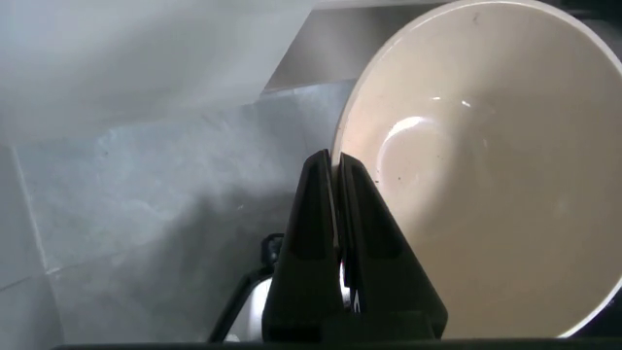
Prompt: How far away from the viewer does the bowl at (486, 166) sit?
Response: Measured from the camera, the bowl at (486, 166) is 177 millimeters away.

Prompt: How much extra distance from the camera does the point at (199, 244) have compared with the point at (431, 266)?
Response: From the camera, the point at (199, 244) is more distant than the point at (431, 266) by 500 millimeters.

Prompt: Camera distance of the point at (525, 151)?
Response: Relative to the camera, the point at (525, 151) sits at a depth of 168 millimeters.

